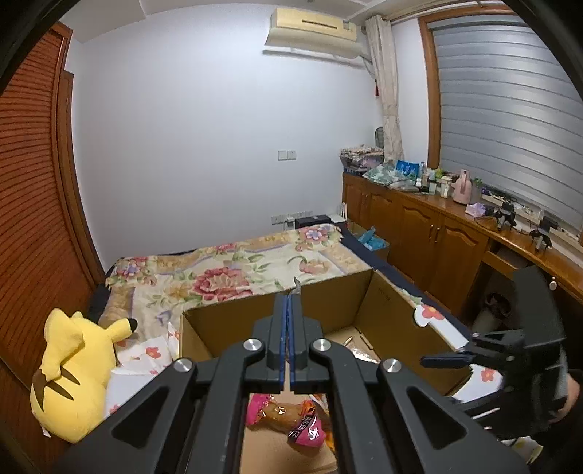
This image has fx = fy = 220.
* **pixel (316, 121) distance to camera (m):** 1.86
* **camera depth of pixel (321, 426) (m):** 0.21
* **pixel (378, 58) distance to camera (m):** 1.41
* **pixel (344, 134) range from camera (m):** 1.99
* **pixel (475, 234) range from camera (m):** 0.94
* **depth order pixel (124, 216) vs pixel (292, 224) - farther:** pixel (292, 224)
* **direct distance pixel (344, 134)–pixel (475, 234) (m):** 1.55
